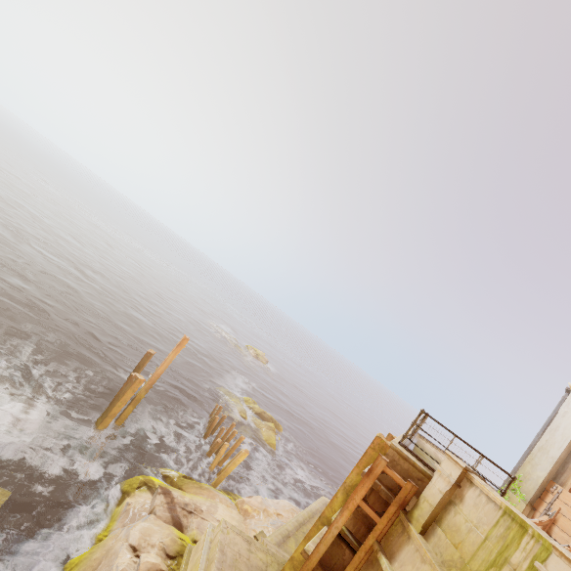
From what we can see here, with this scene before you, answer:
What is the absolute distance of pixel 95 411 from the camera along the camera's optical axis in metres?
15.7

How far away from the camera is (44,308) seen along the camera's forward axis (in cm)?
2179

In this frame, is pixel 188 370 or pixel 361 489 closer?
pixel 361 489

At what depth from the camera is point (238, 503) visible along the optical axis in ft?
43.9

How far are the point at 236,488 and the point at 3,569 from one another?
37.6ft

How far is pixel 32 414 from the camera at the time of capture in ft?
40.6

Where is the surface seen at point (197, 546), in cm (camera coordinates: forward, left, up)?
(895, 262, -773)

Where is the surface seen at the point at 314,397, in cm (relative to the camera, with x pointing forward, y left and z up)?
(5803, -537, -2126)

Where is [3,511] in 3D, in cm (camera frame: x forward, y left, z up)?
(911, 849, -684)

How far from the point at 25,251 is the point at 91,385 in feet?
64.6

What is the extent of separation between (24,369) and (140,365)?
208 inches

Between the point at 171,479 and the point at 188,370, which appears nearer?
the point at 171,479

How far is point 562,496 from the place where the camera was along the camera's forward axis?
344 inches

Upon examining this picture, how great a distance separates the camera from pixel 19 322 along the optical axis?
1835 centimetres

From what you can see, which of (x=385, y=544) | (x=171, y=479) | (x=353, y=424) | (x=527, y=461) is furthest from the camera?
(x=353, y=424)

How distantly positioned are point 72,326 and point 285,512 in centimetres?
1899

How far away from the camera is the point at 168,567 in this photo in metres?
8.41

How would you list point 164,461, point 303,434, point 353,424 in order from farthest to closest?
point 353,424
point 303,434
point 164,461

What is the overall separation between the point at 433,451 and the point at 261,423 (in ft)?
52.9

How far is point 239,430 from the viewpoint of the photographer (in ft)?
75.1

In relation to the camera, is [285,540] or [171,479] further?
[171,479]

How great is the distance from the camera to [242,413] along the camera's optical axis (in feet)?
81.4

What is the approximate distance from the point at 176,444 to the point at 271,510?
7.37 m
